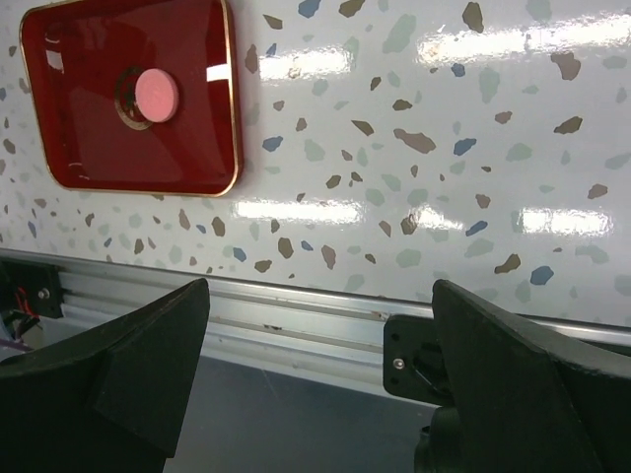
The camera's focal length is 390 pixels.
[request] delta depth the spot at (419, 316) vs the spot at (569, 311)?
[reply] Around 4.2 cm
[request] Check if the spot at (603, 231) is closer to camera than the spot at (243, 441). Return a boolean.
[reply] True
[request] Looking at this photo, what's the depth of the spot at (49, 50)?
[reply] Around 37.8 cm
[request] Estimate the distance between the camera and the spot at (460, 129).
[reply] Around 26.1 cm
[request] distance camera the spot at (426, 206)
[reply] Around 28.3 cm
[request] dist the spot at (419, 316) to the spot at (243, 441)?
[reply] Around 25.1 cm
